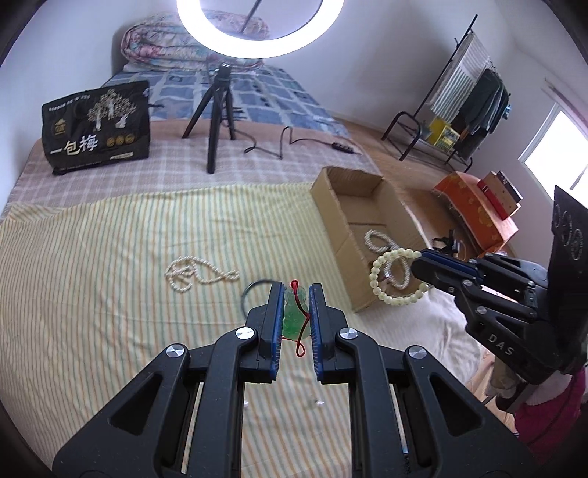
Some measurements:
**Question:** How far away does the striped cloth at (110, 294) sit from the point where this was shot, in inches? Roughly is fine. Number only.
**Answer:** 8

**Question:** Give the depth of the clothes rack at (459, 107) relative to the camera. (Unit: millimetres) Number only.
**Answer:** 1501

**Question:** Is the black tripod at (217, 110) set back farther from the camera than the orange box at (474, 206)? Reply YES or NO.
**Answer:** NO

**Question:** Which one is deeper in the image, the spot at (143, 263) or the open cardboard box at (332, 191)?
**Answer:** open cardboard box at (332, 191)

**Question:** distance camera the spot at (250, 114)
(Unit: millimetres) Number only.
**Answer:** 620

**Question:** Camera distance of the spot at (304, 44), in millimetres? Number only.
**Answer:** 286

